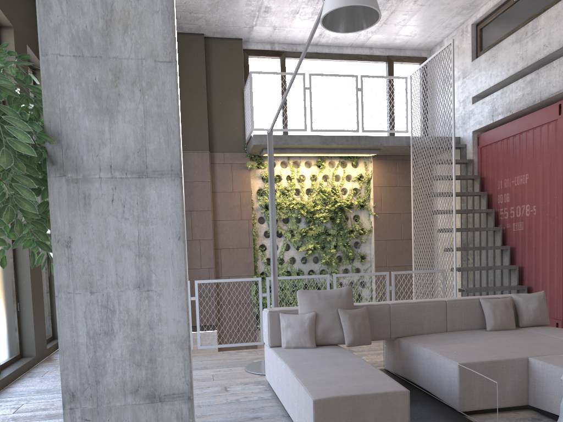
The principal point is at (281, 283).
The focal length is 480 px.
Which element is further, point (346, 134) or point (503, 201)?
point (346, 134)

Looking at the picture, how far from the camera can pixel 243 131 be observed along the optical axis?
8.58 meters

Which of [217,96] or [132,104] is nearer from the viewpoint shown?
[132,104]

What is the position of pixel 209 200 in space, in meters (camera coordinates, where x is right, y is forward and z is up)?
(-1.25, 8.40, 1.44)

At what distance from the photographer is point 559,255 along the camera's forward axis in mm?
6426

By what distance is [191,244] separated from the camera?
27.5 ft

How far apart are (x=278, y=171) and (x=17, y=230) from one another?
7649mm

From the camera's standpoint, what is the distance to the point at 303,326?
4.45 meters

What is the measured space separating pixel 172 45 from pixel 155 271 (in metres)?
0.72

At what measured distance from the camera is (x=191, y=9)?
7410 millimetres

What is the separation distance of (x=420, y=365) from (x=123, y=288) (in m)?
3.41

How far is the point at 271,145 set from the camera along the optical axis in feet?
17.9

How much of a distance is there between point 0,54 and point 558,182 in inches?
263

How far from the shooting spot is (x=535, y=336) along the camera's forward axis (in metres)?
4.54

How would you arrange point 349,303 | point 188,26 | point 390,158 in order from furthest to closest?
point 390,158
point 188,26
point 349,303

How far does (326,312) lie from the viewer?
4511mm

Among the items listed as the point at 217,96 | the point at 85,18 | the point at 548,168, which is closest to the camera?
the point at 85,18

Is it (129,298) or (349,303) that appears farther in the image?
(349,303)

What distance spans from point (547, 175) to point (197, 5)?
568 cm

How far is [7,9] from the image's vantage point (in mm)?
5839

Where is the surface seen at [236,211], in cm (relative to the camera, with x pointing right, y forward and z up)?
(-81, 863, 128)

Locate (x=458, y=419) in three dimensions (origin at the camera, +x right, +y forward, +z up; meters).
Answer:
(1.33, 3.61, -1.02)

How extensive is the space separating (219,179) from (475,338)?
5.47 meters
